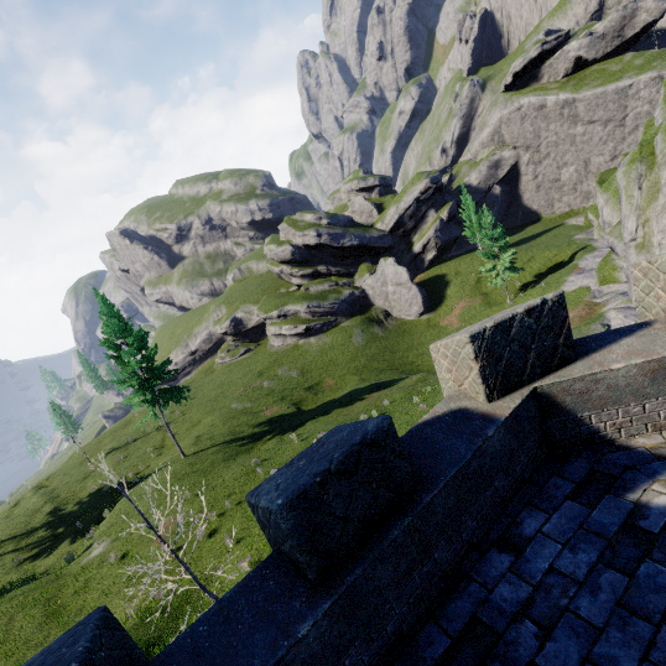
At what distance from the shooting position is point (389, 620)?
12.0 feet

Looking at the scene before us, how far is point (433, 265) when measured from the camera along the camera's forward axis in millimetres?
61539

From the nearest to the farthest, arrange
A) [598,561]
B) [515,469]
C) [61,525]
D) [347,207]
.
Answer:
1. [598,561]
2. [515,469]
3. [61,525]
4. [347,207]

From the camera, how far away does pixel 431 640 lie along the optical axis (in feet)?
12.2

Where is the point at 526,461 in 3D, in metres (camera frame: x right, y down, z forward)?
(2.38, 1.57, 4.92)

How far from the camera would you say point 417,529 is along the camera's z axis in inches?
150

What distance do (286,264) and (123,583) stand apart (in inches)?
1789

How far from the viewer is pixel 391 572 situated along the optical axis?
362 cm

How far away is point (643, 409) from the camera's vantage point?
15.9 ft

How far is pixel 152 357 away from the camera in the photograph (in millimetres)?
31072

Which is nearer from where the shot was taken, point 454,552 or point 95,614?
point 95,614

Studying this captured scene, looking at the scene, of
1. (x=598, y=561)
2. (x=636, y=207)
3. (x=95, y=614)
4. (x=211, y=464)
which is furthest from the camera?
(x=211, y=464)

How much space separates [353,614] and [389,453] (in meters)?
1.37

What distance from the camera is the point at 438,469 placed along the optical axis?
4.19m

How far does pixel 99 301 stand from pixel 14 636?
20.4 m

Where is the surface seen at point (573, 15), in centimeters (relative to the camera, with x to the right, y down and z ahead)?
(3749, -4961, 6274)

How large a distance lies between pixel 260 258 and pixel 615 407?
224 ft

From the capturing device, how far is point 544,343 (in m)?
4.90

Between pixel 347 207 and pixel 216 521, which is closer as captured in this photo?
pixel 216 521

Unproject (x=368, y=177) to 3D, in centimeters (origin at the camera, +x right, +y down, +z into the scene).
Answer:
(574, -2573, 6569)

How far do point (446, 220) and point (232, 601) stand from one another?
60550 millimetres

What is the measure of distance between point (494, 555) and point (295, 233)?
5497 cm

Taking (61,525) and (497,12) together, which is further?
(497,12)
